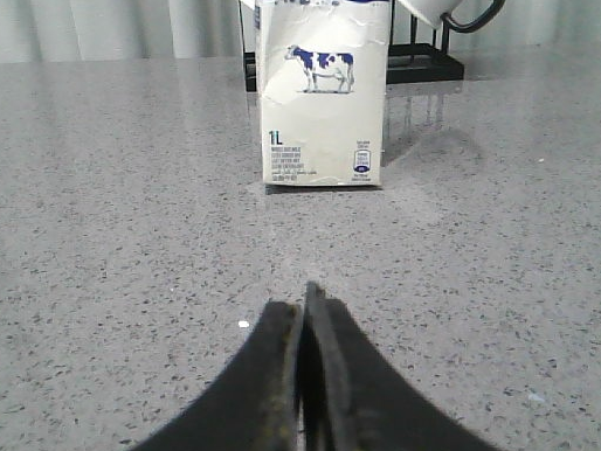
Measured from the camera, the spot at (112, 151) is 43.9 cm away.
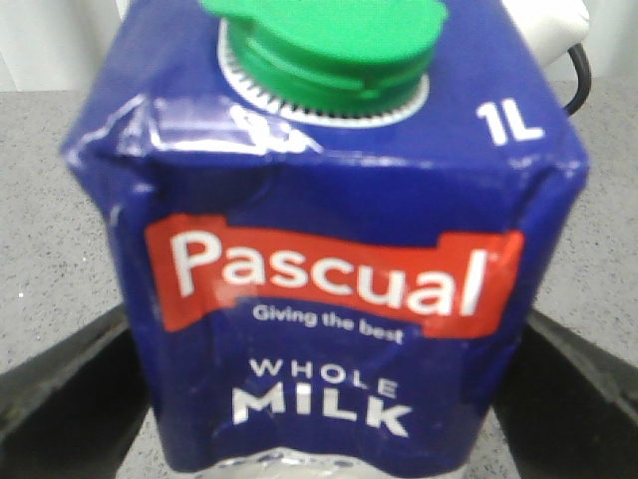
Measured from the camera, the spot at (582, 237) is 34.2 cm away.
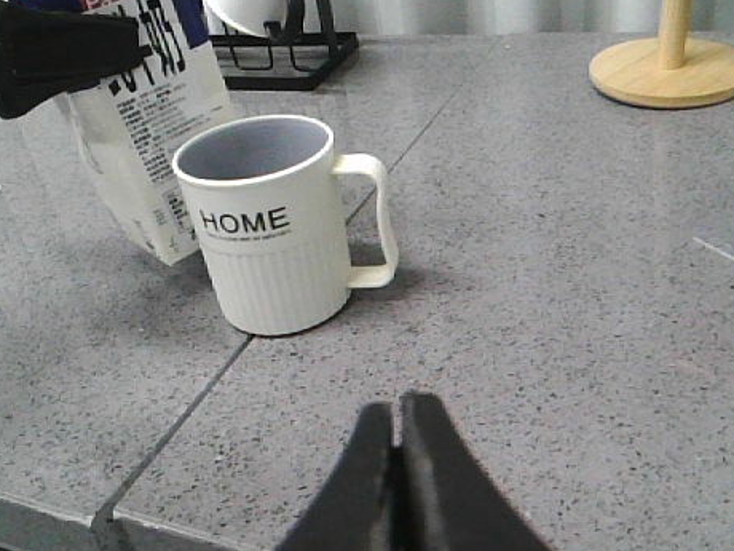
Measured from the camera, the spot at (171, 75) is 41.4 cm away.
